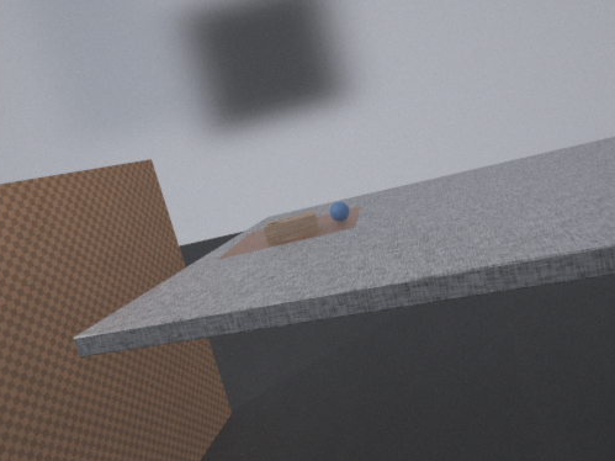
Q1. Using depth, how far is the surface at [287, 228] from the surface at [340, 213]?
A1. 11.1 centimetres.

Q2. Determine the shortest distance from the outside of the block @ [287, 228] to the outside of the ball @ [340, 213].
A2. 2.9 centimetres.

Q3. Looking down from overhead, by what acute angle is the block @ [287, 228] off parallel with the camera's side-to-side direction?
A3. 2 deg.

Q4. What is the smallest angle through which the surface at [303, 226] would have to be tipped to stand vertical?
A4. 0 deg.

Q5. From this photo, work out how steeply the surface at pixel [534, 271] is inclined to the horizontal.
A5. 90 deg.

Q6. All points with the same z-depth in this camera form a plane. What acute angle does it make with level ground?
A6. 81 deg.

